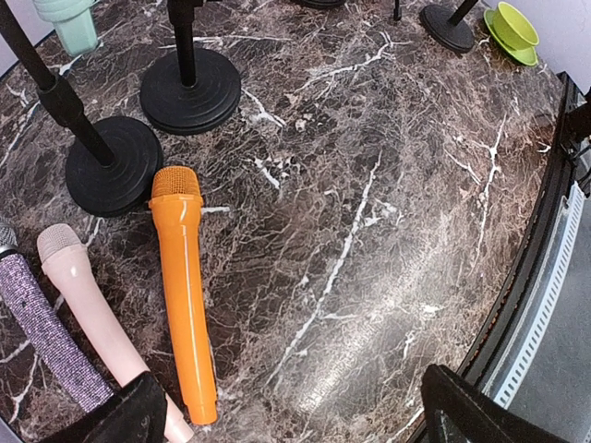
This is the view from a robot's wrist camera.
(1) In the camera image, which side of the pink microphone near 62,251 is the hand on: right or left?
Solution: Right.
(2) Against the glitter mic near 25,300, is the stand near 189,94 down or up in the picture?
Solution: Up.
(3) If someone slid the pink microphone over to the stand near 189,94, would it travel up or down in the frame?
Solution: Up.
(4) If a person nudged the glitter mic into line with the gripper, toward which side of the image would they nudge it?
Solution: Right.
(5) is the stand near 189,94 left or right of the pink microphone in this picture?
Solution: Right.
